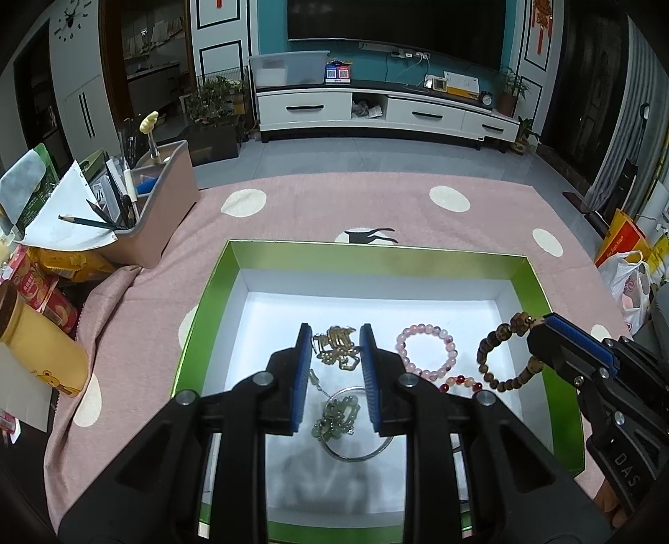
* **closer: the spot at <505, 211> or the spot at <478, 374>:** the spot at <478, 374>
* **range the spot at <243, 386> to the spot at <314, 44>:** 2012 millimetres
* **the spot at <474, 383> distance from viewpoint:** 186 millimetres
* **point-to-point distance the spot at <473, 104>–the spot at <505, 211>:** 1681 millimetres
